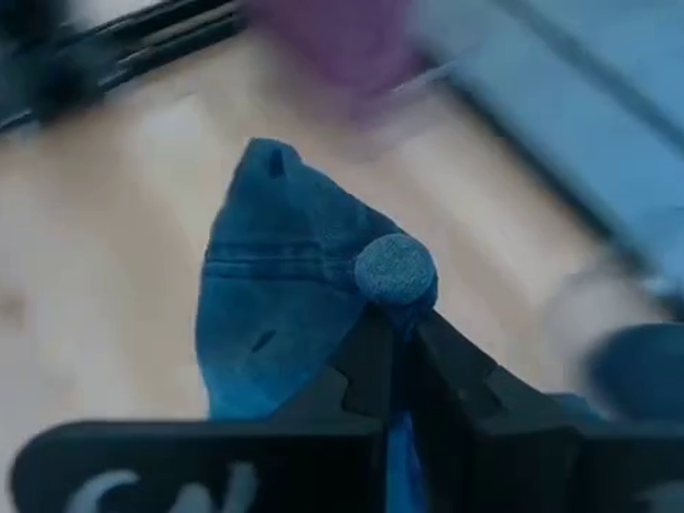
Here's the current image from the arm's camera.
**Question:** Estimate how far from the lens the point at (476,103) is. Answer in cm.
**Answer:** 53.2cm

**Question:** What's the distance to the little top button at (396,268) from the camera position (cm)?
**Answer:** 10.2cm

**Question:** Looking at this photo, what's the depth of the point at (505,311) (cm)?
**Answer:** 42.8cm

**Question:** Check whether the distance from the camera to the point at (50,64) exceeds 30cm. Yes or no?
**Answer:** yes

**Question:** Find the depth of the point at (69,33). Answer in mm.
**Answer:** 475mm

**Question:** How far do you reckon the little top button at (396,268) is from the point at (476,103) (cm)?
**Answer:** 48.8cm

